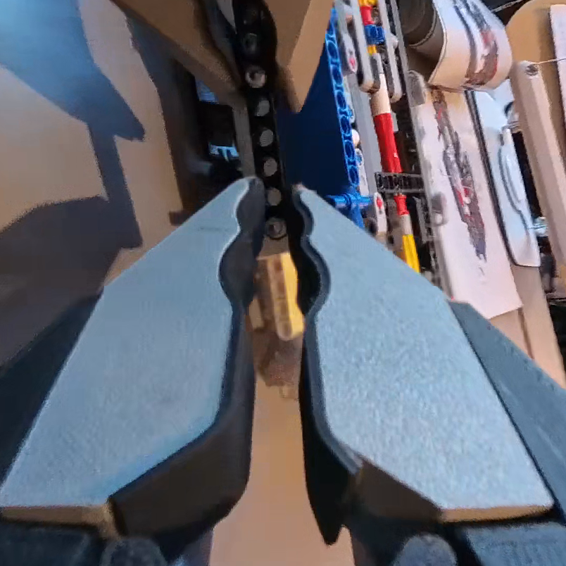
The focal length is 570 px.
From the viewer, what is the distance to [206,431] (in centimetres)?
7.4

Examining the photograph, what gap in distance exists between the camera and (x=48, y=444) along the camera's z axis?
7.2cm

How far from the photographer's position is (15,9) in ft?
0.539

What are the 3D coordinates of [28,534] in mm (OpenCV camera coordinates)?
(-28, 27, 63)

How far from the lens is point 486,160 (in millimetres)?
650

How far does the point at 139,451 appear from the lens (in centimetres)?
7.1

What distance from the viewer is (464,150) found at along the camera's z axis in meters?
0.556

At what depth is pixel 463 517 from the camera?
0.216ft

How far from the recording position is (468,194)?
540mm

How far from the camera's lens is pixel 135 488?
6.7cm
